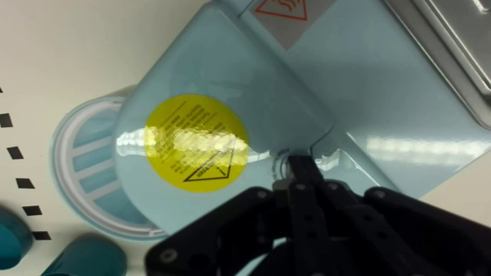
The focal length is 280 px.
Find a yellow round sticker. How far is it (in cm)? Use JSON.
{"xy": [196, 142], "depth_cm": 17.2}
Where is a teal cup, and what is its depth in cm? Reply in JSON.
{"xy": [91, 257], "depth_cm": 43.9}
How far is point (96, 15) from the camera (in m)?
0.34
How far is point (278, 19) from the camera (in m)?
0.15
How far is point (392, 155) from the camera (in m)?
0.18
